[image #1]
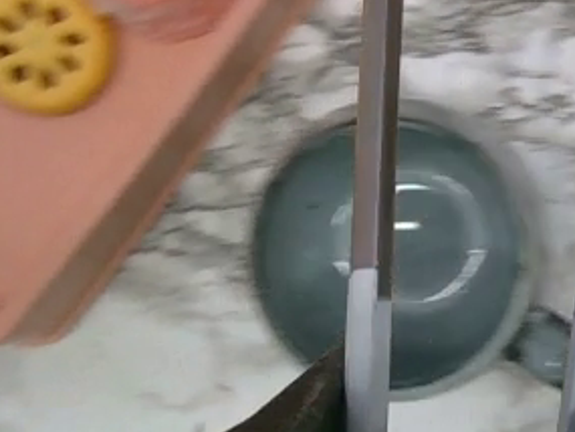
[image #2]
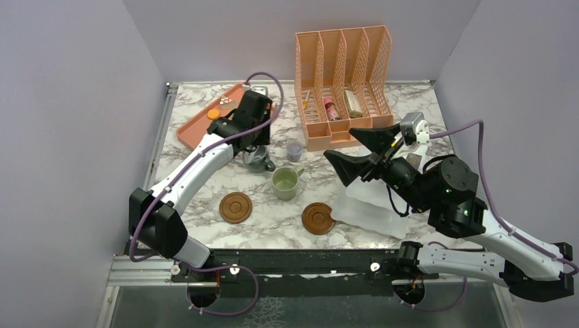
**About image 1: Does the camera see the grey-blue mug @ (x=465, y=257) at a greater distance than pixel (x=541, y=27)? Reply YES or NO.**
NO

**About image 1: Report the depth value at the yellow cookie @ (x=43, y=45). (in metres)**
0.324

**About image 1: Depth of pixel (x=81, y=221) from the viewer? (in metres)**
0.314

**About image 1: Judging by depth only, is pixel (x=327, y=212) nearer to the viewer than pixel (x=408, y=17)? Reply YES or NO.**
YES

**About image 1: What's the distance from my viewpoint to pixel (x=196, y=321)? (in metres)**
0.348

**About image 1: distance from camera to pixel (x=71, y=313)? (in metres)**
0.355

